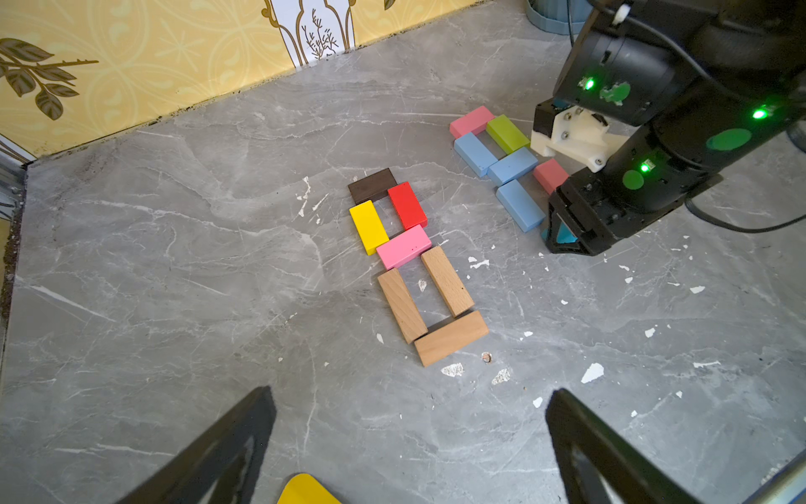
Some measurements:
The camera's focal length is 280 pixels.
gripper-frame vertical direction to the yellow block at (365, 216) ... down
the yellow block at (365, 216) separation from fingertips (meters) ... 0.269
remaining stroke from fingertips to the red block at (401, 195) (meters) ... 0.281
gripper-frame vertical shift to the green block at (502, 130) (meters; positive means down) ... -0.043
